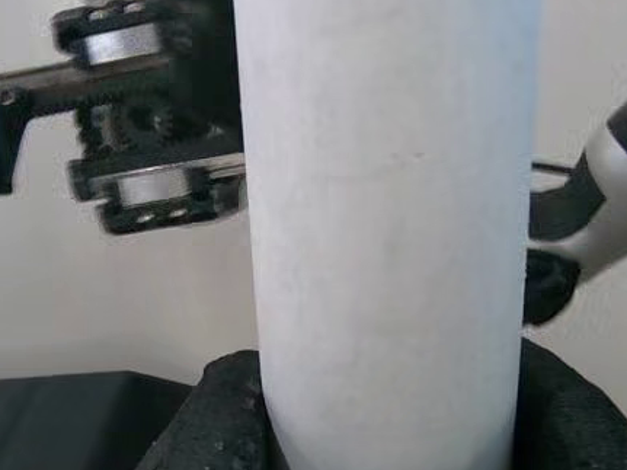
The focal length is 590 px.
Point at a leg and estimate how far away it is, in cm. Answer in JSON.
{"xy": [383, 288], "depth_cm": 6.3}
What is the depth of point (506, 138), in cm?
6.3
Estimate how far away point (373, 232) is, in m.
0.06
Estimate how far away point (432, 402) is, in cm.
6.6
